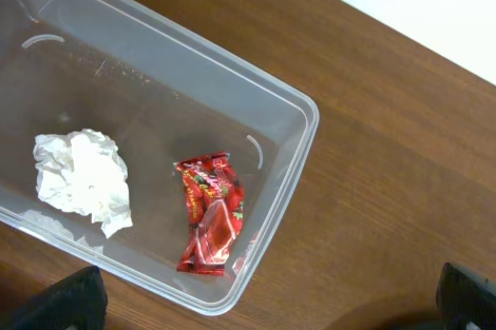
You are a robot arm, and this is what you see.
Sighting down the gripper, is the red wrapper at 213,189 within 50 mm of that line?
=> no
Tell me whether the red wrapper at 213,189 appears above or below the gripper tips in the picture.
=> The red wrapper at 213,189 appears above the gripper tips in the picture.
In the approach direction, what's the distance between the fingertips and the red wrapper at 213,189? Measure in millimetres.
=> Something like 207 mm.
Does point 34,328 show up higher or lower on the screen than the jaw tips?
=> In the frame, point 34,328 appears lower than the jaw tips.
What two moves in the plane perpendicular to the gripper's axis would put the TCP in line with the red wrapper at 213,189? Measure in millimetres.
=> You'd move 57 mm to the left and 92 mm down.
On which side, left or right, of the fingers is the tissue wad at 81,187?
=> Going by the photo, left.
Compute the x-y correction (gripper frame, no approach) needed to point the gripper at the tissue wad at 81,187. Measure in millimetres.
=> Aligning the claw with the tissue wad at 81,187 in the gripper's frame takes 167 mm to the left and 77 mm down.
